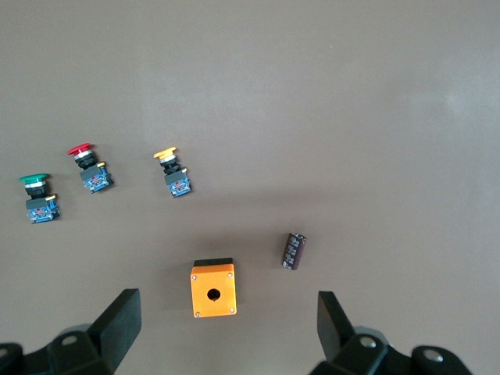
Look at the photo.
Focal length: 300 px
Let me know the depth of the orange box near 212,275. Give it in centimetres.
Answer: 49.8 cm from the camera.
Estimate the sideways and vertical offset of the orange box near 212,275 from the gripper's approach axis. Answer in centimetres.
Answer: Move 5.1 cm to the left and 12.1 cm down.
